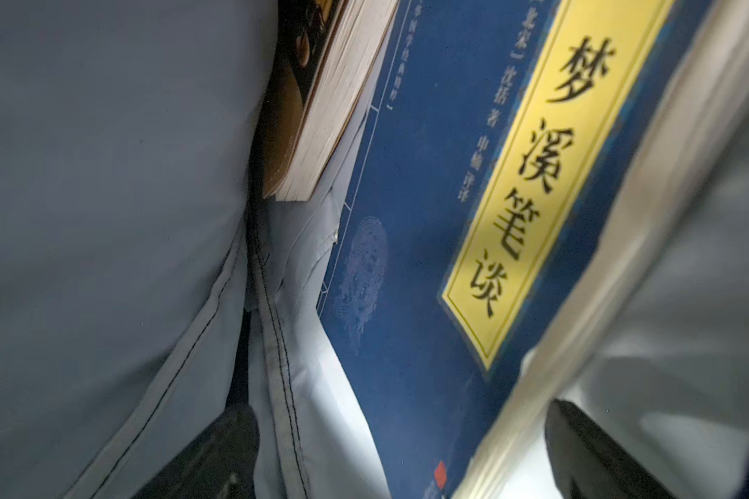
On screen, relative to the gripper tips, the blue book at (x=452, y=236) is higher.
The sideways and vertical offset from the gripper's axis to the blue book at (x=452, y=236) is 2.1 cm right and 2.3 cm up.
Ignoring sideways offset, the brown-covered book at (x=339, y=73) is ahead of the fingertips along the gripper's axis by 14.9 cm.
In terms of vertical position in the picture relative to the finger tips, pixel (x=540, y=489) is further down.
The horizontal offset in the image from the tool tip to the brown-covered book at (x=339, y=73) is 3.2 cm left.
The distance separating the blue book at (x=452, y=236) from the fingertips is 6.3 cm.
